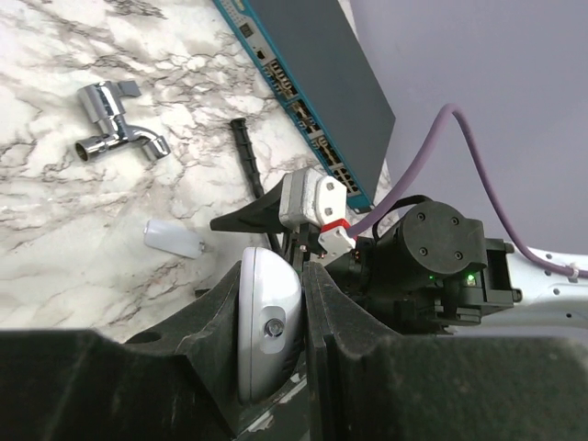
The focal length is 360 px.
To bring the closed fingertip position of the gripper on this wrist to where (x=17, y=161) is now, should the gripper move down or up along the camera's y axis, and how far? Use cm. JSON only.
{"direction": "up", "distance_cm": 6.7}

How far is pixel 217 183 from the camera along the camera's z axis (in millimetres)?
423

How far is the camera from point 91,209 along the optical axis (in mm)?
306

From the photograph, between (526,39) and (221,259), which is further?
(526,39)

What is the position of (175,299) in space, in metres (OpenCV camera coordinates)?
(-0.119, 0.074, 0.354)

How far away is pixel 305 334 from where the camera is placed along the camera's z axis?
7.7cm

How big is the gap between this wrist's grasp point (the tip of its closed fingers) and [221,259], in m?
0.273

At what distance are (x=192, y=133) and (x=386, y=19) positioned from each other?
661 mm

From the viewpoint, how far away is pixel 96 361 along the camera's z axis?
0.107ft

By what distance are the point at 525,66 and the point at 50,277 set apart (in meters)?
0.836

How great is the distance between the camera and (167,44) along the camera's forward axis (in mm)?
401

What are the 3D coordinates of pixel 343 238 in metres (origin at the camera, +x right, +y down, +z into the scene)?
(0.030, 0.009, 0.235)

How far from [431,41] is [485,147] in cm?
26.3

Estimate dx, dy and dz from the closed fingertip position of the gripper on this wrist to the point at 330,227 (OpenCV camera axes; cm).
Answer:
(2.9, -1.7, 9.2)

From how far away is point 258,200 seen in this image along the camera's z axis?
0.351 metres

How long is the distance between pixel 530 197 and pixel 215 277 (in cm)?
65.6

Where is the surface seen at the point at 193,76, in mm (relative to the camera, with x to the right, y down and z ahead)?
(-122, -175, 423)

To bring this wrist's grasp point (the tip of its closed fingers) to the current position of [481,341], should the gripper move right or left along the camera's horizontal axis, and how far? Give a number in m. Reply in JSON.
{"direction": "right", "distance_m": 0.025}

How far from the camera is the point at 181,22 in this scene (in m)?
0.422

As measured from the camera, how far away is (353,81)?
67.2cm

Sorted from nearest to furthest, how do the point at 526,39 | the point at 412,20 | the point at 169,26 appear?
the point at 169,26 → the point at 526,39 → the point at 412,20

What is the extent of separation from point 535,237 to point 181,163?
2.305 ft

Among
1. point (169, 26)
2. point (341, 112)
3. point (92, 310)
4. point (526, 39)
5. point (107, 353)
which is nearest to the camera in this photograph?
point (107, 353)

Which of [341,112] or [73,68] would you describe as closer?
[73,68]

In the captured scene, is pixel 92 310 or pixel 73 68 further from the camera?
pixel 73 68

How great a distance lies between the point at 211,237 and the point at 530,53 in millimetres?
704

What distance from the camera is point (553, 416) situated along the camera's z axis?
1.24 inches
